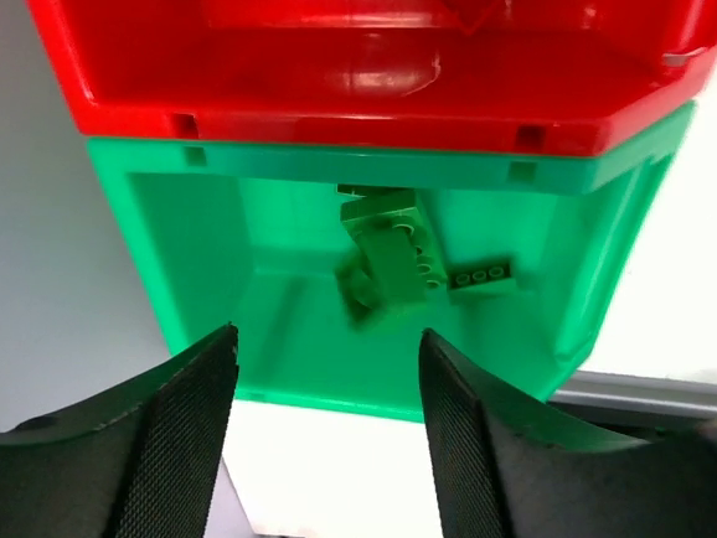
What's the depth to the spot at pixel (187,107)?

Approximately 12.8 cm

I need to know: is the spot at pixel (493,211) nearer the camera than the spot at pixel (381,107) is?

No

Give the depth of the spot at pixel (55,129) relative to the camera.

Approximately 19.7 cm

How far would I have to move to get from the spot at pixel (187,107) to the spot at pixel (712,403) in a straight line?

Approximately 30.4 cm

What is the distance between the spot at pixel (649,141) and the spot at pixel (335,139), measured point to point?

Approximately 8.8 cm

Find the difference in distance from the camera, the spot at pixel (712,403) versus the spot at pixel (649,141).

Approximately 13.4 cm

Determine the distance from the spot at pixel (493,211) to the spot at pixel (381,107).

Approximately 11.3 cm

